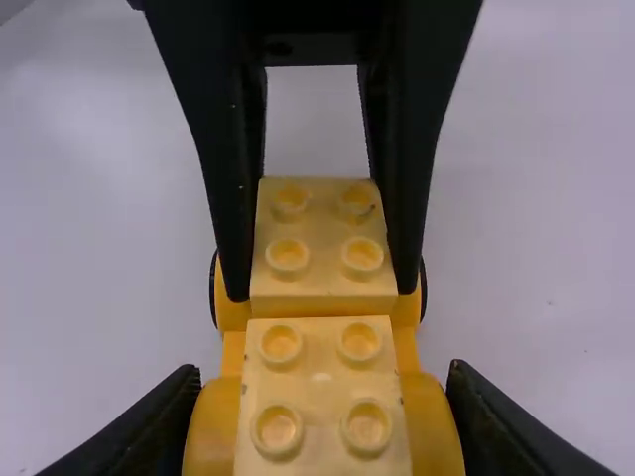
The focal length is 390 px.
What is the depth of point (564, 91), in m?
0.214
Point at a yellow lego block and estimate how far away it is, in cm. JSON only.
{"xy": [322, 399], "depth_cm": 7.3}
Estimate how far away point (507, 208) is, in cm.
15.9
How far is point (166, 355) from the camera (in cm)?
12.3
